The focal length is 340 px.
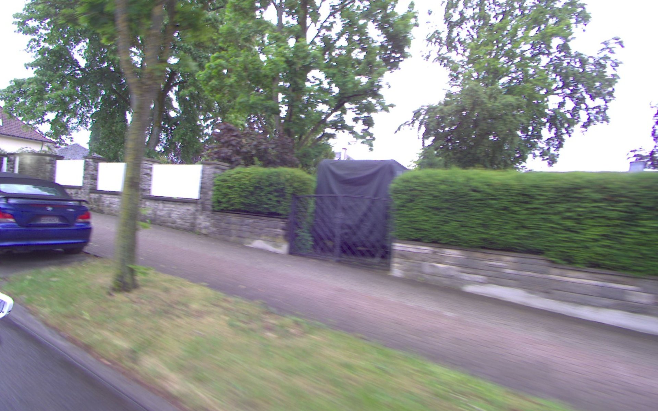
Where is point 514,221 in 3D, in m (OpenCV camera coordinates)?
(3.22, 0.12, 5.91)

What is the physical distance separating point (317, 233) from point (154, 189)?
6579 millimetres

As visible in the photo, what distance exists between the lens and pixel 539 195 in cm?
574

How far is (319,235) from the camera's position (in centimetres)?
911

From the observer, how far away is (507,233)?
5.93 meters

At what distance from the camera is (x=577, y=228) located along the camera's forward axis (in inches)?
215

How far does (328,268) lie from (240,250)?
2.66m

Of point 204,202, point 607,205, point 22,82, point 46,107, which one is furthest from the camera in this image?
point 22,82

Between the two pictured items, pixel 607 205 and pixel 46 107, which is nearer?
pixel 607 205

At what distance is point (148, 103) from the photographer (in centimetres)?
446

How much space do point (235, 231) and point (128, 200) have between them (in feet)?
17.1

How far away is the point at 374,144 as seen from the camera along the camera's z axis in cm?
1393

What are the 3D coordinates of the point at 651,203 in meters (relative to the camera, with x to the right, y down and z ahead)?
(4.70, -0.15, 4.94)

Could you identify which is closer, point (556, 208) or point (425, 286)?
point (556, 208)

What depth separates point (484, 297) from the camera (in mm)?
6122

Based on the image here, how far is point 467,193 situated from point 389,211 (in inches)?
69.9

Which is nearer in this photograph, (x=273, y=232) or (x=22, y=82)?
(x=273, y=232)

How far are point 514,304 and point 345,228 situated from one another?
3955 millimetres

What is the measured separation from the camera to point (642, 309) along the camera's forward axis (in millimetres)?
5061

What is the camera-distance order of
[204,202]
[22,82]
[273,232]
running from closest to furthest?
[273,232] < [204,202] < [22,82]

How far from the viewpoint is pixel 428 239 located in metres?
6.75

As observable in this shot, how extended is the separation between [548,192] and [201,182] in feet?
29.0

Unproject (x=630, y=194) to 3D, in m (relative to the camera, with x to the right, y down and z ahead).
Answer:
(4.58, -0.30, 5.17)
